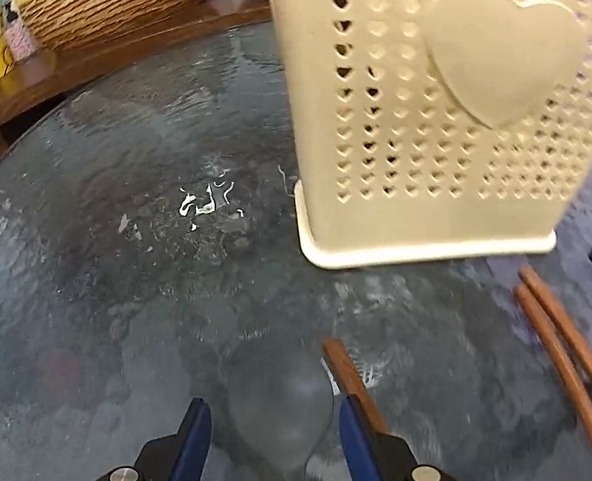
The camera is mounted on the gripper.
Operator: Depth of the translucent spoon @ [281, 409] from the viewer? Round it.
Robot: 13 cm
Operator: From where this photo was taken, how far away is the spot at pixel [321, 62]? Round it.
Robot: 10 cm
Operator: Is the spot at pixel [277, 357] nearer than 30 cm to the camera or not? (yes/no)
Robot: Yes
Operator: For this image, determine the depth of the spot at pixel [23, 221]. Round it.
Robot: 22 cm
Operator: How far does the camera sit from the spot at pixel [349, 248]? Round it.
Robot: 16 cm
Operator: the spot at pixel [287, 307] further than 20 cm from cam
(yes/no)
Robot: No
